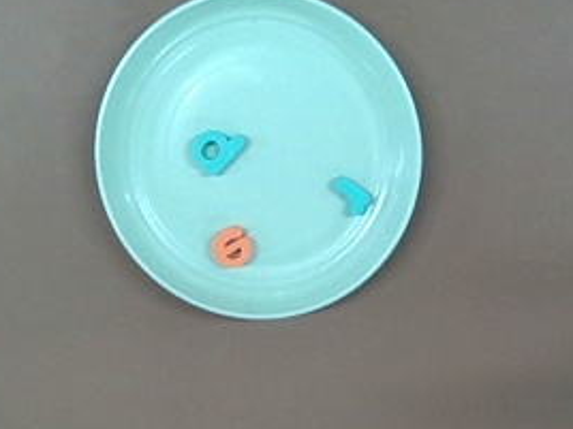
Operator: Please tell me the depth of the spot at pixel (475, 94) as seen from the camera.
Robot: 53.2 cm from the camera.
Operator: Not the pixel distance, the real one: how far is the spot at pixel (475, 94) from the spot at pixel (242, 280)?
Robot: approx 18.9 cm
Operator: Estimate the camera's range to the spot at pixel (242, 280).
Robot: Looks like 54.0 cm.
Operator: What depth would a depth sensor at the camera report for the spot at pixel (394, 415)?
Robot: Looks like 55.7 cm.
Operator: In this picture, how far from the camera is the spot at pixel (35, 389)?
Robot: It's roughly 55.9 cm from the lens.
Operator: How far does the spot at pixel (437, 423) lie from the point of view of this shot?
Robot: It's 55.8 cm away.
